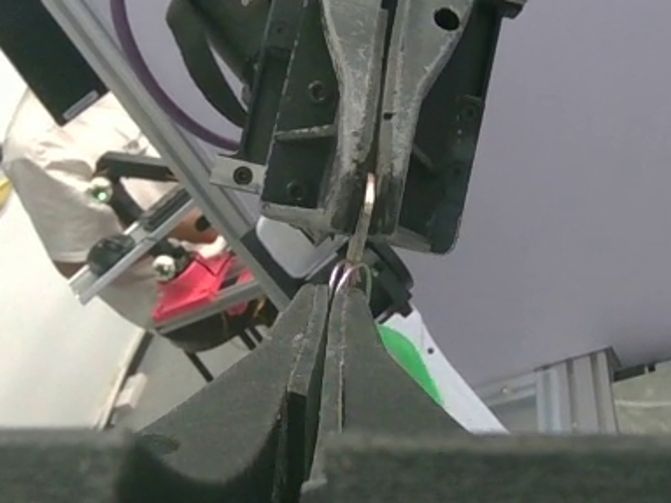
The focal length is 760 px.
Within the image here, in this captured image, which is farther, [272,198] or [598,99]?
[598,99]

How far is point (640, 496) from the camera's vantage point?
3.2 centimetres

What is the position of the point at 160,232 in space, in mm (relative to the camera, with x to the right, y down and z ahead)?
(-233, -27, 1024)

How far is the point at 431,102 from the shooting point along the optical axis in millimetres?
228

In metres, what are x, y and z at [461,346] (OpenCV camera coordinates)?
(0.157, 0.116, 0.946)

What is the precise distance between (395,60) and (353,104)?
0.98 inches

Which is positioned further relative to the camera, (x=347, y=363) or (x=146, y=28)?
(x=146, y=28)

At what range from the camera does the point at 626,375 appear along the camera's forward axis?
0.88 metres

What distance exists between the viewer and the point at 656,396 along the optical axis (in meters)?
0.83

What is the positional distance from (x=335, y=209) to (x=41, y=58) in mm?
837

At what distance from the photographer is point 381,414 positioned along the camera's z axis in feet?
0.28

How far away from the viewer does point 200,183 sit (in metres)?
0.82

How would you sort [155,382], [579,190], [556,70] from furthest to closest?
[155,382] > [579,190] > [556,70]

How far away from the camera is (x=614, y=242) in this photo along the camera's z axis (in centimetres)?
81.2

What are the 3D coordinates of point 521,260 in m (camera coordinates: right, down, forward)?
(0.209, 0.009, 0.850)

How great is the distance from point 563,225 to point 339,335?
2.428ft

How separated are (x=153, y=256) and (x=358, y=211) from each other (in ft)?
5.00

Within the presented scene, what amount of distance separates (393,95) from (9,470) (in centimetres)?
15.1

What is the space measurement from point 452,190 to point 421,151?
1.8cm

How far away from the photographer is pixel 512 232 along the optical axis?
0.83 metres

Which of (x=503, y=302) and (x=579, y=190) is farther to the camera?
(x=503, y=302)

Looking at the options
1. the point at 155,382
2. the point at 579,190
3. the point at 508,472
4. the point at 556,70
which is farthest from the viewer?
the point at 155,382

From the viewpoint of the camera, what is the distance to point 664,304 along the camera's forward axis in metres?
0.85
